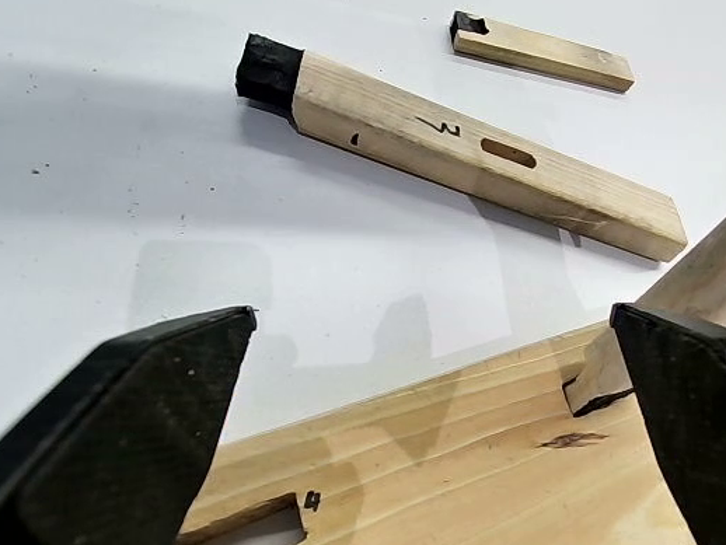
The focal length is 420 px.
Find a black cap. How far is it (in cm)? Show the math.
Position in the image: (265, 70)
Endpoints: (238, 64), (296, 84)
Size in the image = sqrt((296 - 238)^2 + (84 - 64)^2) = 61 px
Physical size: about 2.7 cm
Distance = focal length * physical size / size in the image = 420 * 2.7 / 61 = 18.6 cm
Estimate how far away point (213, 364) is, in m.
0.083
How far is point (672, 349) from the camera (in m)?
0.077
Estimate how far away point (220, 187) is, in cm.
19.1
